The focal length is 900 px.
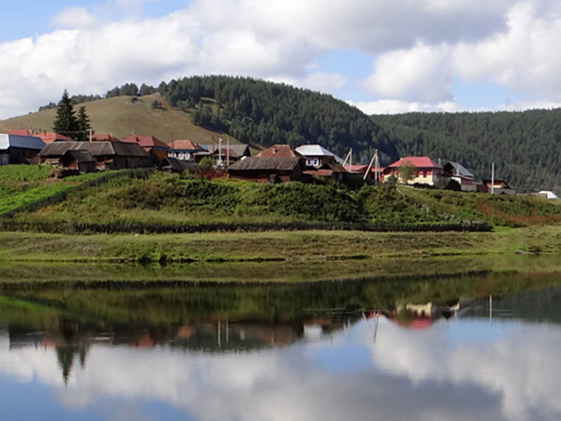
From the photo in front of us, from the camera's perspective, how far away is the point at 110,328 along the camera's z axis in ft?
112

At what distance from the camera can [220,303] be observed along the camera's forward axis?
140ft

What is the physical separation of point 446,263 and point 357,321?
114 feet

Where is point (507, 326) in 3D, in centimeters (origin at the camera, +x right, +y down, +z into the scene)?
(891, 459, 3557)

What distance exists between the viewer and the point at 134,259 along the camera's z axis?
67145 mm

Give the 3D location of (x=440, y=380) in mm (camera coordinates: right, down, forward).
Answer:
(4460, 4755, 25012)

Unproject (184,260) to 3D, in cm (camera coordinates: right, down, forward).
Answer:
(-727, 381, 6782)

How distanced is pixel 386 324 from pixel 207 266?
96.9 ft

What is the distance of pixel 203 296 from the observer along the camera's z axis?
45436 millimetres

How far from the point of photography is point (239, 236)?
7268 cm

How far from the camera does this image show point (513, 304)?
141 feet

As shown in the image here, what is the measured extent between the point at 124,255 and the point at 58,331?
34489 mm

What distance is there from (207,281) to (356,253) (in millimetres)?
22784

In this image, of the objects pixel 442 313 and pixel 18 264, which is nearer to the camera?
pixel 442 313

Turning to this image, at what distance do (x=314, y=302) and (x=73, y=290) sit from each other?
46.6 feet

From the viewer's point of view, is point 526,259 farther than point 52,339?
Yes

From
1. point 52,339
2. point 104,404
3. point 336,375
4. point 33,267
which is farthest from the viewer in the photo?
point 33,267

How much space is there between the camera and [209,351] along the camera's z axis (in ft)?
95.9

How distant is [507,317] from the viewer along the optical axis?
3809cm

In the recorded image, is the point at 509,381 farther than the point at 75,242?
No

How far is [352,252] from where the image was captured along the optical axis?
74.0m

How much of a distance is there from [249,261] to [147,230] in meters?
10.9

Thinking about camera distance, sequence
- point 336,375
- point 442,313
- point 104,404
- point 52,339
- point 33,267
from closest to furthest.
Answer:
point 104,404 < point 336,375 < point 52,339 < point 442,313 < point 33,267
